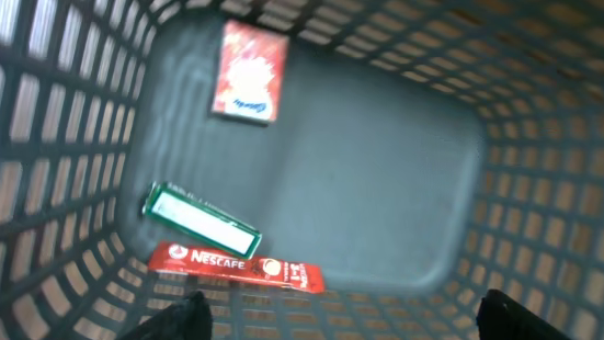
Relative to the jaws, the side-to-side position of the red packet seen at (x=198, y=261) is 12.8 centimeters to the left.
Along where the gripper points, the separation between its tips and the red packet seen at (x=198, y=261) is 17.5 centimeters.
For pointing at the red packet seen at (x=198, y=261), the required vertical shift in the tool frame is down.
